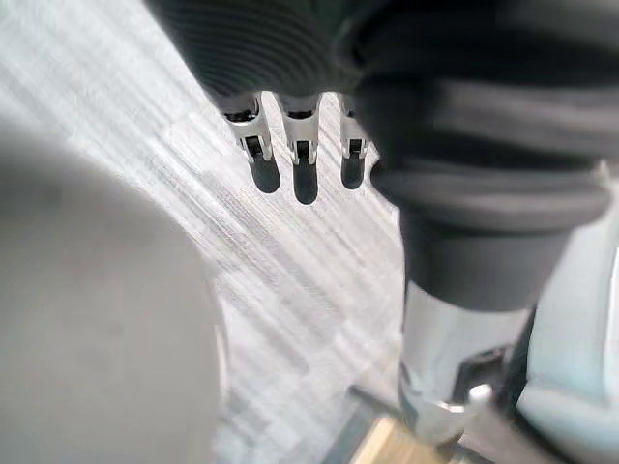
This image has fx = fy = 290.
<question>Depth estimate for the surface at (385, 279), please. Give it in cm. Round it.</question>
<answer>72</answer>
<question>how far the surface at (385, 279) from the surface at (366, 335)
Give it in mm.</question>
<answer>144</answer>
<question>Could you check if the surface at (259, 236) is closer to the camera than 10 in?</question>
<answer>no</answer>
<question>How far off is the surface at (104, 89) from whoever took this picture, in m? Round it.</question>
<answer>0.49</answer>
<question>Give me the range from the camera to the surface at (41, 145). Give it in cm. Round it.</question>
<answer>43</answer>
